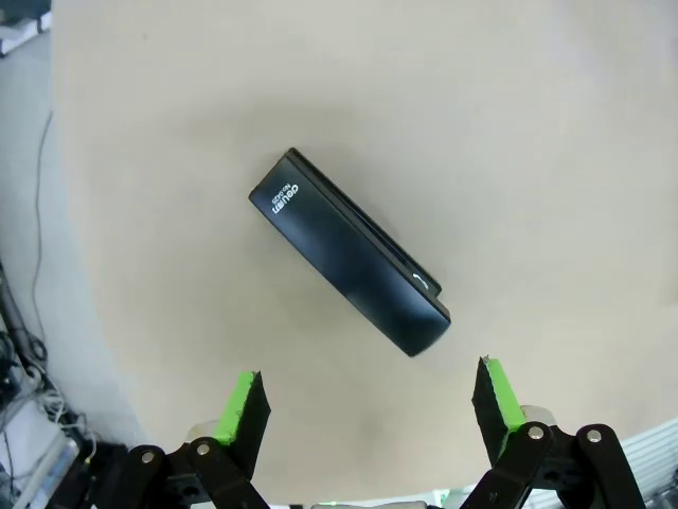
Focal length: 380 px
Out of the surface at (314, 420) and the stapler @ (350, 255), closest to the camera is the stapler @ (350, 255).
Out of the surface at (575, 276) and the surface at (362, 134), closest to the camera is the surface at (362, 134).
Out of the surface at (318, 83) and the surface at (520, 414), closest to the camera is the surface at (520, 414).
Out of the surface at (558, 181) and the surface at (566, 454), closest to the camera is the surface at (566, 454).
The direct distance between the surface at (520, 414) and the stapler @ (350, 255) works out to 10.0 centimetres.
